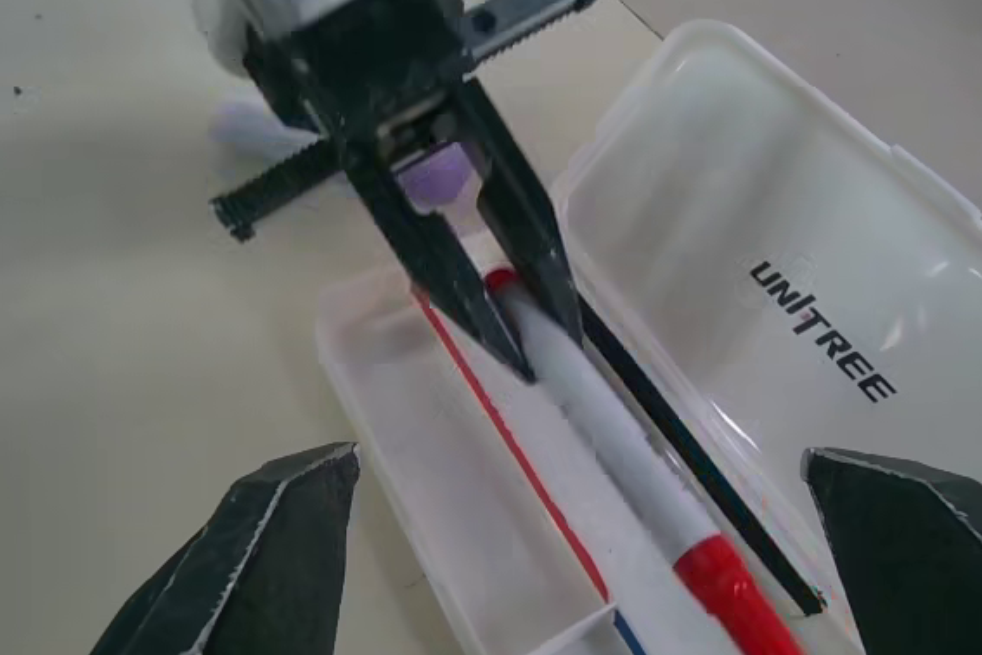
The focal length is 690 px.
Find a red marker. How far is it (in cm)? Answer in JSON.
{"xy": [633, 461], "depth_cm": 16.6}
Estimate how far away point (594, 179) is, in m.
0.239
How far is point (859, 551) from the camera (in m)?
0.086
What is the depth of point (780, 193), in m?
0.197
